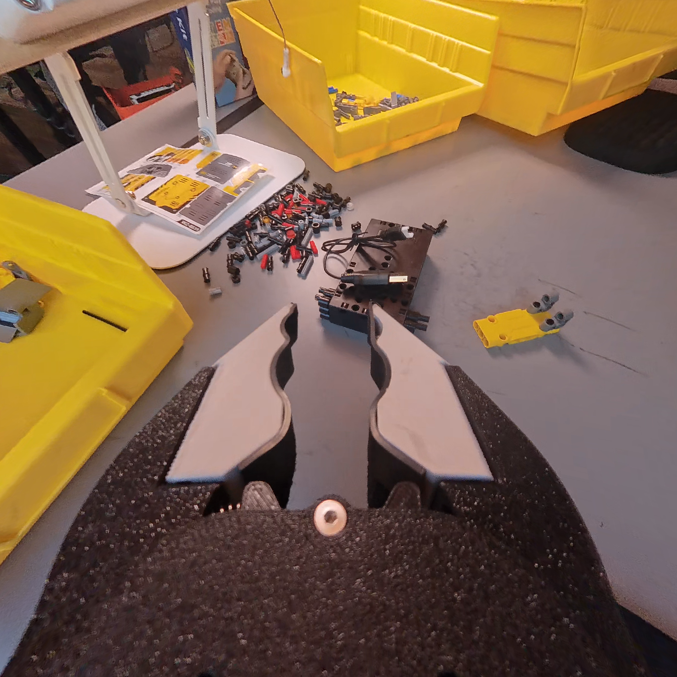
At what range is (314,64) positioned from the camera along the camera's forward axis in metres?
0.259

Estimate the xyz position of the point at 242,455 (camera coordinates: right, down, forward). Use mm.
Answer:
(-23, 28, 67)

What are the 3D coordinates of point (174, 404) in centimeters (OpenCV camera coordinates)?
(-4.8, 1.9, 8.4)

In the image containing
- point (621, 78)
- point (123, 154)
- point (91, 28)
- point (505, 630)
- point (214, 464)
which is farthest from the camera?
point (123, 154)

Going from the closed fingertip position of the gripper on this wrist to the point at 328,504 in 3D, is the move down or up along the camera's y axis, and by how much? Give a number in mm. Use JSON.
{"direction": "down", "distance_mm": 48}

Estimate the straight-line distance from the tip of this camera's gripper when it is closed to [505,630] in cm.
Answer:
12.8

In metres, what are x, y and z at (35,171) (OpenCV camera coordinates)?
(-0.399, -0.220, 0.374)

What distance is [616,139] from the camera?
0.321m

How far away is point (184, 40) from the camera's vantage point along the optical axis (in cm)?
40.0

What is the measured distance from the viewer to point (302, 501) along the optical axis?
0.543 ft

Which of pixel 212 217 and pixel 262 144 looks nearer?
pixel 212 217

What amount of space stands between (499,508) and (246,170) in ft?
1.265

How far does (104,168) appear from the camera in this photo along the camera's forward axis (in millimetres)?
254

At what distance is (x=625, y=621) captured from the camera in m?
0.124

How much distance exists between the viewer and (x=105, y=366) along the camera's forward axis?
15.9cm

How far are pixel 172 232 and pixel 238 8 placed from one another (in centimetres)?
35.1

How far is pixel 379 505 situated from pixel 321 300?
0.456 ft

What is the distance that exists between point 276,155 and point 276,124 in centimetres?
9.3

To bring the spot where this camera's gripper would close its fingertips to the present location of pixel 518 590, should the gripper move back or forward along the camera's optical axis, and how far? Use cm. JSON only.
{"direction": "back", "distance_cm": 10.9}

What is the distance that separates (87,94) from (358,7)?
2.199 meters

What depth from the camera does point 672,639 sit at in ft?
0.394

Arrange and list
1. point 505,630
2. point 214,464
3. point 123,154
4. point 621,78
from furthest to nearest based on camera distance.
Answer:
point 123,154 > point 621,78 > point 214,464 > point 505,630

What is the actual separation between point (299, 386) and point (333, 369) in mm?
28

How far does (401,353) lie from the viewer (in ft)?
0.332

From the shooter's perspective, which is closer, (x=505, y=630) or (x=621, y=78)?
(x=505, y=630)

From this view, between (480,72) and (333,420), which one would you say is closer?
(333,420)

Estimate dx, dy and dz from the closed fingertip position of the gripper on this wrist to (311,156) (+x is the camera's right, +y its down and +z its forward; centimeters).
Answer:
(-3.4, -22.0, 21.3)
